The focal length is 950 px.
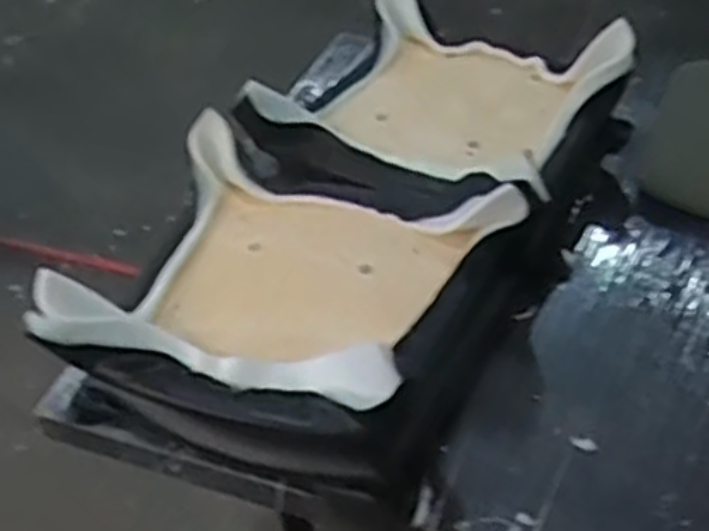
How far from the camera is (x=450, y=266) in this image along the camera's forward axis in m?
1.309

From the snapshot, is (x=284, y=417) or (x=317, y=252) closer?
(x=284, y=417)

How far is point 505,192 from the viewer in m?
1.286

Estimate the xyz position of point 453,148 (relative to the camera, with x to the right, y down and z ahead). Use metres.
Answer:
(0.159, -0.188, 1.528)

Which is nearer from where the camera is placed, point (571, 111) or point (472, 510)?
point (472, 510)

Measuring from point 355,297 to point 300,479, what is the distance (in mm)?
260

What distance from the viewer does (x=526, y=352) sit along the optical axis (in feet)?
4.275

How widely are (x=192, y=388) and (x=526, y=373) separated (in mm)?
442

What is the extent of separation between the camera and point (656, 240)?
1.478 m

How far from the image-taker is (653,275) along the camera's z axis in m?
1.455

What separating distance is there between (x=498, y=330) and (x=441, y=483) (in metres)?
0.257

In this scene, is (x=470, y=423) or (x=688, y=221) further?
(x=688, y=221)

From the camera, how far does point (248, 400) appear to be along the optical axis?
1167 mm

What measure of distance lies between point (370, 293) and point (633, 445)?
0.395m

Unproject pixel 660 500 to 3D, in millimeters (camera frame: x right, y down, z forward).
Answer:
(357, 275, 1108)

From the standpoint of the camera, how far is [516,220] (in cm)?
129.1

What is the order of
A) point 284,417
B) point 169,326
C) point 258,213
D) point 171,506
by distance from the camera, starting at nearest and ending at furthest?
point 284,417 < point 169,326 < point 258,213 < point 171,506

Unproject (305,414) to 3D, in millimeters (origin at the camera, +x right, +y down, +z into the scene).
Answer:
(-58, 176, 1121)

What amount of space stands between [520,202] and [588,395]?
0.889 feet

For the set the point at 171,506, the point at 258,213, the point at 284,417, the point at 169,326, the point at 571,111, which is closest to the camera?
the point at 284,417

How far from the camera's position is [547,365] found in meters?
1.276

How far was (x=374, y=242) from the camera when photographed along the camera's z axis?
1327 mm

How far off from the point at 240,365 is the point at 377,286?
23.4 centimetres
